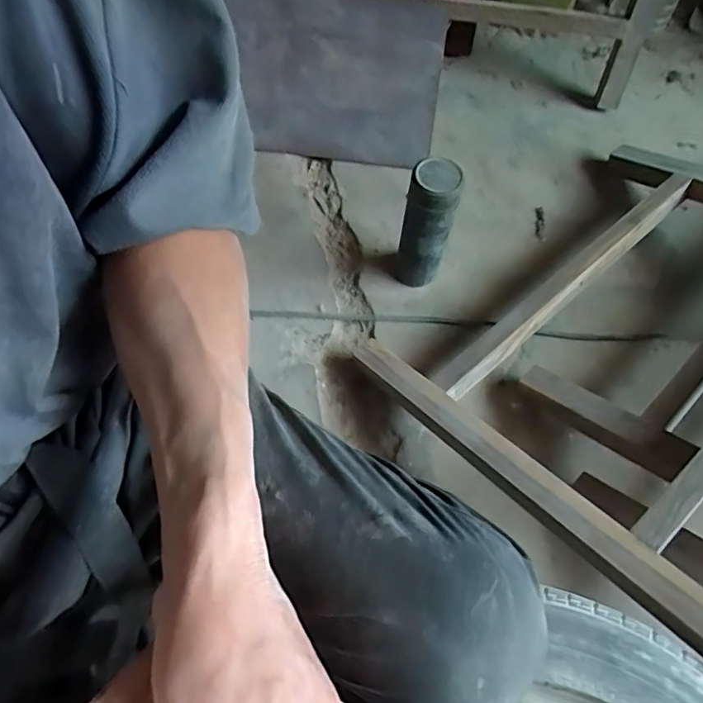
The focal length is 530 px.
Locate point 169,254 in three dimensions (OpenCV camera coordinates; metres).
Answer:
(-0.095, -0.051, 0.279)

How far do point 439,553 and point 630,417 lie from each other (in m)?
0.533

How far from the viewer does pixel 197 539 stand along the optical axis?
217 millimetres

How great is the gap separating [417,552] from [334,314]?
0.597 m

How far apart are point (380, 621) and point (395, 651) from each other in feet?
0.046

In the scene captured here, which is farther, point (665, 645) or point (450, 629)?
point (665, 645)

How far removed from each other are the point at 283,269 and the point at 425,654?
0.708 m

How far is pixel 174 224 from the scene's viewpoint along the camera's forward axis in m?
0.283

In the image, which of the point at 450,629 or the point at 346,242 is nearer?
the point at 450,629

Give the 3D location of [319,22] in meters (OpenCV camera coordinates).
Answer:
(-0.061, -0.618, 1.000)

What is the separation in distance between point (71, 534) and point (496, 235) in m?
0.815

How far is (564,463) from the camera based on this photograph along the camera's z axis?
78.5 centimetres

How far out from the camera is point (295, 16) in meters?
0.987

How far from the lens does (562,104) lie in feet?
3.638

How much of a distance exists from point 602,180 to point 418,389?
0.623 m

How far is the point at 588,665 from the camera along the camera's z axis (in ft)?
1.494

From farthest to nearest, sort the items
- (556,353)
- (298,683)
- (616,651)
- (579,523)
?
1. (556,353)
2. (579,523)
3. (616,651)
4. (298,683)

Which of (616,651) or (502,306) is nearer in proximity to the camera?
(616,651)

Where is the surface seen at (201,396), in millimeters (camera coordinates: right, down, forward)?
(-71, 21, 252)

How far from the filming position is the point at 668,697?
446 millimetres

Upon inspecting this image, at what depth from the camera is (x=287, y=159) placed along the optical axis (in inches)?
37.64

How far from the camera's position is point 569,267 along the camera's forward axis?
0.859 metres

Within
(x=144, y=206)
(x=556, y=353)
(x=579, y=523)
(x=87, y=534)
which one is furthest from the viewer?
(x=556, y=353)
